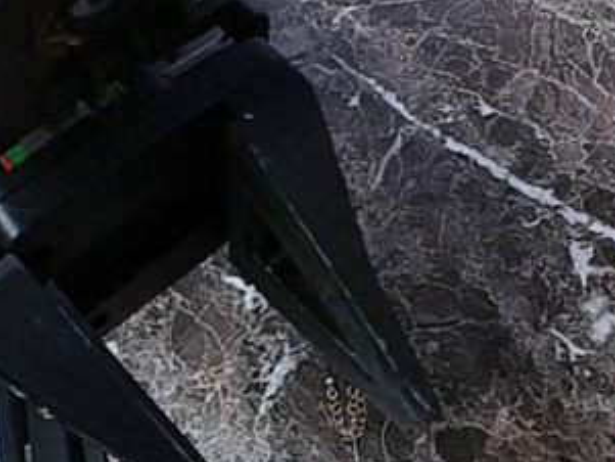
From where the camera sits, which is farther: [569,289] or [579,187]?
[579,187]

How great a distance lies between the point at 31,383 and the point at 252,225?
0.06 metres

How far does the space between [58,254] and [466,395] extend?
15.0cm

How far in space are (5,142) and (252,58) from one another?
0.181ft

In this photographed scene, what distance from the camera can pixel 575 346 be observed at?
225 millimetres

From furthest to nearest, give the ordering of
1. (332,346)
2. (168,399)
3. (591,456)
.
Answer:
(168,399), (591,456), (332,346)

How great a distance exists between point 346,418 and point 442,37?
0.696 ft

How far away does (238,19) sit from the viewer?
156mm

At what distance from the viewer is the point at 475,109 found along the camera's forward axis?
31.6cm

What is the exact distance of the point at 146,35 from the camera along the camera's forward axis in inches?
5.55

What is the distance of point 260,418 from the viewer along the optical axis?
25.8 cm

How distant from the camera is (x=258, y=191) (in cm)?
14.3

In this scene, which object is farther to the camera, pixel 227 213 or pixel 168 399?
pixel 168 399

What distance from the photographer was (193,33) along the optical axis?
15.1 centimetres

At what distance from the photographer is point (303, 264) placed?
140 millimetres

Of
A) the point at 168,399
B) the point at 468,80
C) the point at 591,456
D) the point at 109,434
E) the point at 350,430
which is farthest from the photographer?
the point at 468,80

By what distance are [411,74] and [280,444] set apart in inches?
7.78

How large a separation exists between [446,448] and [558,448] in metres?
0.04

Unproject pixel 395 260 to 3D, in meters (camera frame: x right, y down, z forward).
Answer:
(0.035, 0.012, 0.280)

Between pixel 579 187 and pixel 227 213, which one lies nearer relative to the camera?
pixel 227 213

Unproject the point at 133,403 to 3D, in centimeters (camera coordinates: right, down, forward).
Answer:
(-3.2, 3.1, 12.2)

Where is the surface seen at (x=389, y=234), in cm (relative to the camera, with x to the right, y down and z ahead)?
(3.4, 0.1, 29.0)

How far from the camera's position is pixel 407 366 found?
5.39 inches
